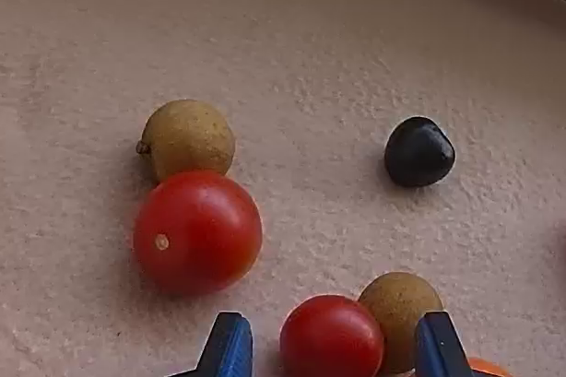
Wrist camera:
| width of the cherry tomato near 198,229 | 3.1cm |
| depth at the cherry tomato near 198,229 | 12.9cm |
